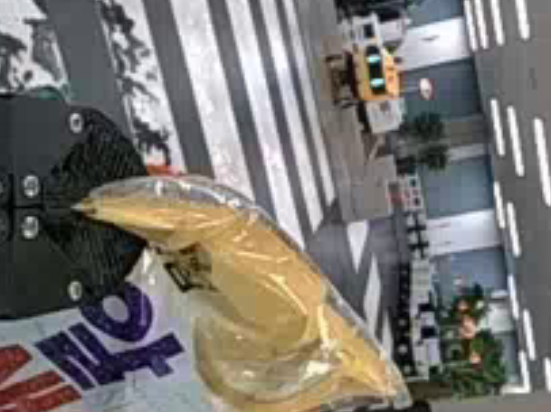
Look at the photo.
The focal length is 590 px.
What depth does the camera see the spot at pixel (x=289, y=28) at, in cm? A rough figure will do. Write numbers in words.
five hundred fifty centimetres
Is the spot at pixel (x=177, y=31) more in the foreground than the spot at pixel (x=503, y=6)?
yes
Measure how far the spot at pixel (x=503, y=6) and the spot at pixel (x=50, y=63) are from each other. Answer in cm. A rough figure will do. Write numbers in words.
eight hundred forty-three centimetres
which is nearer, the spot at pixel (x=318, y=33) or the spot at pixel (x=50, y=63)
the spot at pixel (x=50, y=63)
Quick one: depth of the spot at pixel (x=422, y=326), in cm? A rough figure will do. Write numbers in words.
nine hundred sixty-three centimetres
